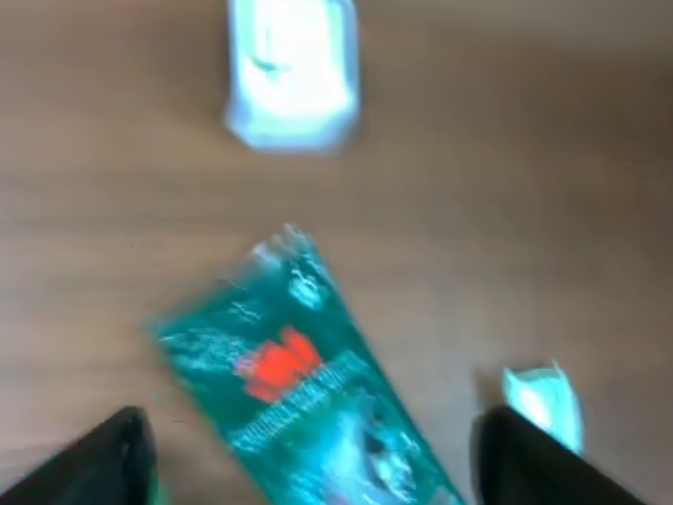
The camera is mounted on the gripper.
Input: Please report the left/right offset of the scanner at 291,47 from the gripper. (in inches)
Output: left 0.9
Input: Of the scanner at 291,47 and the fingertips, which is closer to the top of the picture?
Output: the scanner at 291,47
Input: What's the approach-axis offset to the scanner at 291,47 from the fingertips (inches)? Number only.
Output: 14.6
